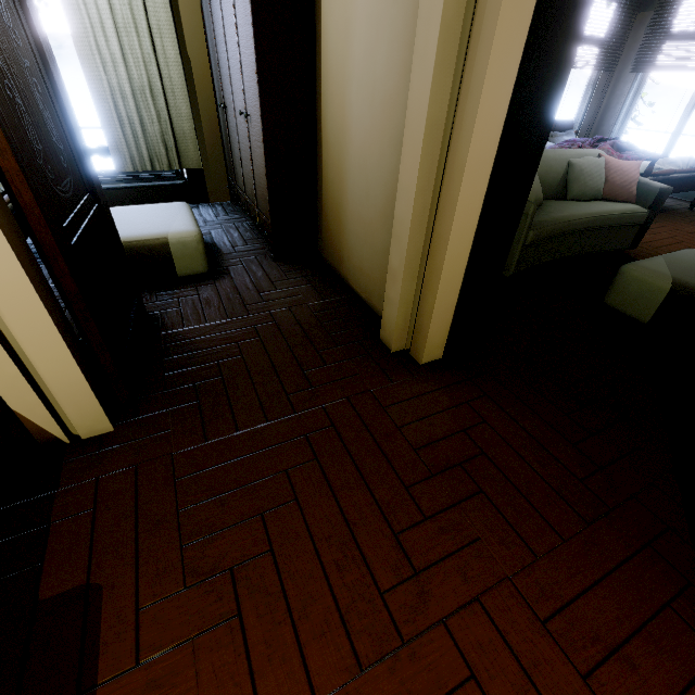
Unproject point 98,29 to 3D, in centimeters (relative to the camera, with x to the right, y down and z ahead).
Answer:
(-230, -293, 320)

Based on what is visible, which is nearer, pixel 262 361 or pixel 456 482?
pixel 456 482

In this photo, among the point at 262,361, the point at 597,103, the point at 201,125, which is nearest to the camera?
the point at 262,361

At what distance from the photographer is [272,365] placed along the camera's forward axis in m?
2.03

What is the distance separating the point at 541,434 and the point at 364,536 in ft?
3.34

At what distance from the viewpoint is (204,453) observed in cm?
154

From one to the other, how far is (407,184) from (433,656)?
1.79 meters

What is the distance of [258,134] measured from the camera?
2713 mm

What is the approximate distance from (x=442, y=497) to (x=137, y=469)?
1.28m

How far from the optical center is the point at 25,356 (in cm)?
132

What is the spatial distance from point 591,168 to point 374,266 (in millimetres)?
2646

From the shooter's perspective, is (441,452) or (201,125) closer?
(441,452)

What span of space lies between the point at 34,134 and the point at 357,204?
1.68m

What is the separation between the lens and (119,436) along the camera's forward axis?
1599 millimetres

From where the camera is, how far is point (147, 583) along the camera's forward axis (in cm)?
114

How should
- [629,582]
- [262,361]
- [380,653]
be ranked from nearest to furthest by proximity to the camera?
1. [380,653]
2. [629,582]
3. [262,361]

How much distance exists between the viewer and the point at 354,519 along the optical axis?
1.34 meters

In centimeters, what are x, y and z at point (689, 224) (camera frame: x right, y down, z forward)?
(456, -165, 464)

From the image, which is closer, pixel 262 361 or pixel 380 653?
pixel 380 653

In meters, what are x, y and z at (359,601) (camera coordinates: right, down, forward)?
(0.04, 0.82, 1.13)

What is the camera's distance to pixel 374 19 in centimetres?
179

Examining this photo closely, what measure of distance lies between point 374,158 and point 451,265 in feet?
2.94

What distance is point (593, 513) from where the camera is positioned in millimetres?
1396
